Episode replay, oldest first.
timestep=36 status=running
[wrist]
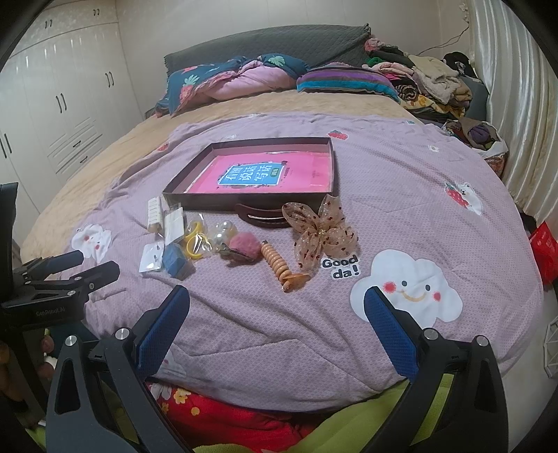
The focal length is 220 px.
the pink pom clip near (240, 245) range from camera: 265 mm
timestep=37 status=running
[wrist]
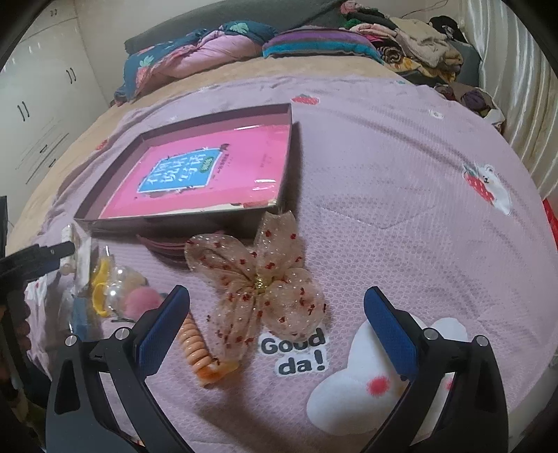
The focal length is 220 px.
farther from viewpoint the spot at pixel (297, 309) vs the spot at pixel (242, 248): The spot at pixel (242, 248)
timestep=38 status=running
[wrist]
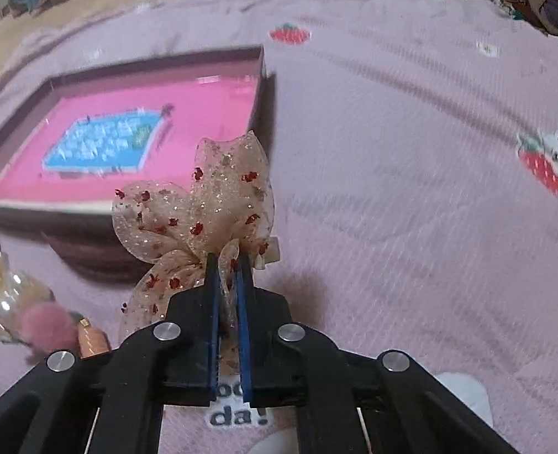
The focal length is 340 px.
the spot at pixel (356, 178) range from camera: 241 mm
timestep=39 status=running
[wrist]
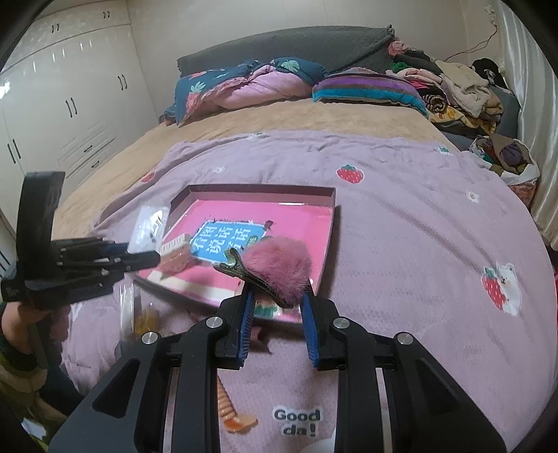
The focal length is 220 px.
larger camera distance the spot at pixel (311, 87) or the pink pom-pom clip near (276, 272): The spot at pixel (311, 87)
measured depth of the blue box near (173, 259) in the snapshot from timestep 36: 256 mm
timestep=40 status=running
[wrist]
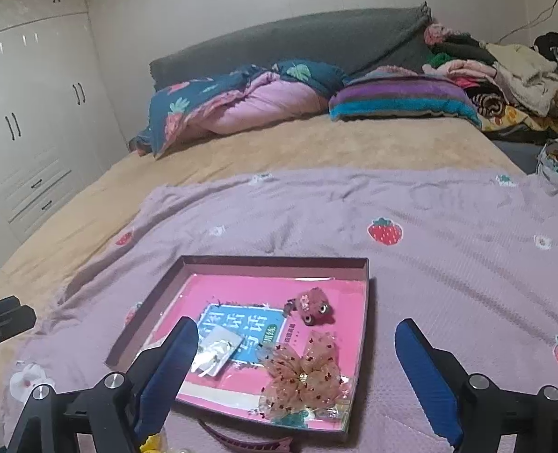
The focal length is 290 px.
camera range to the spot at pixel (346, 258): 368 mm
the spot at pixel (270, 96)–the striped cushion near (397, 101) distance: 563 mm
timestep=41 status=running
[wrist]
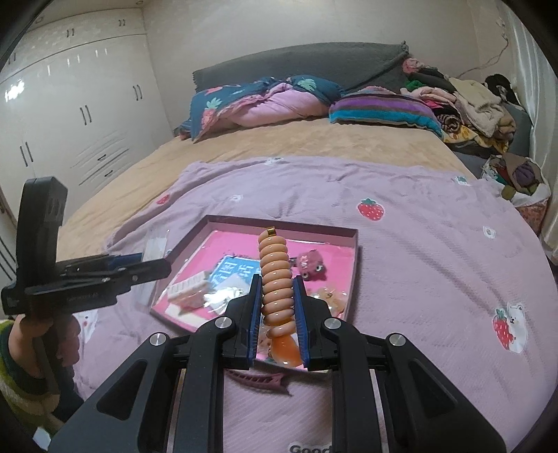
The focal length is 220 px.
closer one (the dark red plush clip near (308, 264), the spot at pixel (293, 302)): The spot at pixel (293, 302)
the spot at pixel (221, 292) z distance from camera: 296 mm
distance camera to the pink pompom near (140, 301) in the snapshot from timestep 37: 140 mm
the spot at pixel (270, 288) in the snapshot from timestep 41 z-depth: 113 mm
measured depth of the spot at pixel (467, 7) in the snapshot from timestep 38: 441 mm
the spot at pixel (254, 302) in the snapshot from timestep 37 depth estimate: 140 mm
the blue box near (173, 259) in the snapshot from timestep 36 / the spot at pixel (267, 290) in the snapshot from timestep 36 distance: 130 mm
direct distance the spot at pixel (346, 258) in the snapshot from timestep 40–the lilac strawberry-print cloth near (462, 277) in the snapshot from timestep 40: 161 mm
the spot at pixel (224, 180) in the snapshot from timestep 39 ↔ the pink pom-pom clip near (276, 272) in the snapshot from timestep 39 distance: 399 mm
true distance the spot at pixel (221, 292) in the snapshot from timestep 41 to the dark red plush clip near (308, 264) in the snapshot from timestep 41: 134 mm
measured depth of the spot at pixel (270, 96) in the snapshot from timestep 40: 1227 mm
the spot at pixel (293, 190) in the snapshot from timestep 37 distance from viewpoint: 213 mm
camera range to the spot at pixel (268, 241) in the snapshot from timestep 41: 134 mm
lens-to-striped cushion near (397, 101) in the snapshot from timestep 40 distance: 983 mm
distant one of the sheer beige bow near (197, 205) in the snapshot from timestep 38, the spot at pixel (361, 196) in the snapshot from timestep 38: The spot at pixel (361, 196) in the snapshot from timestep 38
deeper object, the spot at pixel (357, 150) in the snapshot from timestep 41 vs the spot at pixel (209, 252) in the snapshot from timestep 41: The spot at pixel (357, 150) in the snapshot from timestep 41
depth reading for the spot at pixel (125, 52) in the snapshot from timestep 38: 416 mm
